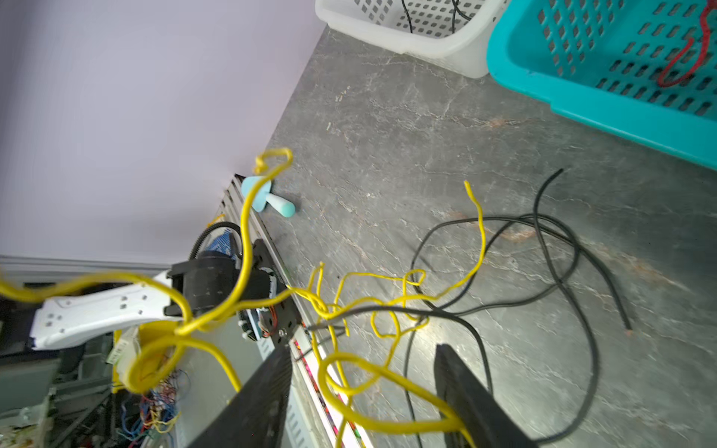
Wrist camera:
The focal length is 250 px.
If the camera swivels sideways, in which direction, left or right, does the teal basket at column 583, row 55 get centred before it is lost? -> right
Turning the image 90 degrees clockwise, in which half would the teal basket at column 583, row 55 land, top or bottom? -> bottom
